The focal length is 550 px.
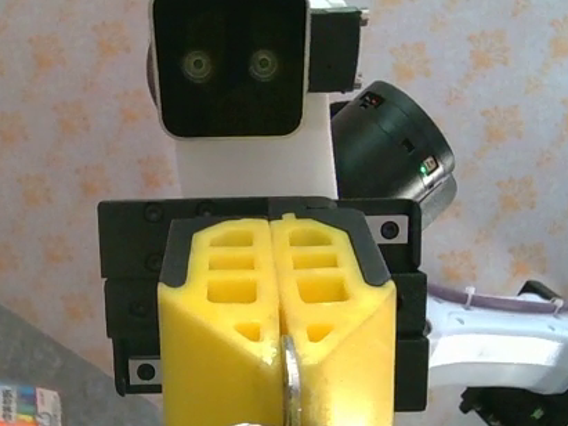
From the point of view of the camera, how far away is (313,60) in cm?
16.1

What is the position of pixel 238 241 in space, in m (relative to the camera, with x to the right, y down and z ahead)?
(-0.011, 0.007, 0.134)

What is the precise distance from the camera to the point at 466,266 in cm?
76.8

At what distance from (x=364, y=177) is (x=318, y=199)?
86 millimetres

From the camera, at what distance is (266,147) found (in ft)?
0.54

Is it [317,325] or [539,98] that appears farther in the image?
[539,98]

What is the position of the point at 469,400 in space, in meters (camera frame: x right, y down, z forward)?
(0.154, 0.157, 0.453)

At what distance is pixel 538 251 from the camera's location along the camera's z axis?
75.9cm

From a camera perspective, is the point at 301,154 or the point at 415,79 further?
the point at 415,79

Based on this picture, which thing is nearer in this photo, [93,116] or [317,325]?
[317,325]

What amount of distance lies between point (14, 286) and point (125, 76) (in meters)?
0.37

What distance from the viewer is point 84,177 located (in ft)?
2.56

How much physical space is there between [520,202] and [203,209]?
67.8 centimetres

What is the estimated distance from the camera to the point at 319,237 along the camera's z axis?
13.6cm

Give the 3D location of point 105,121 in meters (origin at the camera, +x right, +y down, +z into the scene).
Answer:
(-0.253, -0.130, 0.765)

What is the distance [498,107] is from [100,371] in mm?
654

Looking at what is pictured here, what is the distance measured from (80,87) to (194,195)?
0.67m

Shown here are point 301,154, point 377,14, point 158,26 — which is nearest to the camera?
point 158,26

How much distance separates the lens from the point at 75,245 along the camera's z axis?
2.618 ft

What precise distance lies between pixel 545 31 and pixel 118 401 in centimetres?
73.5

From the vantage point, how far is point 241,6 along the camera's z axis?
14.5cm

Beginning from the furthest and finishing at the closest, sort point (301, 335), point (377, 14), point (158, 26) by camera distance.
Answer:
point (377, 14), point (158, 26), point (301, 335)

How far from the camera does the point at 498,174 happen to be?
74.5cm
